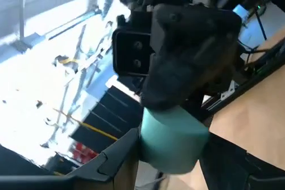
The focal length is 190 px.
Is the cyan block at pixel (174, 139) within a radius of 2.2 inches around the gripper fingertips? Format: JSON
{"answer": true}

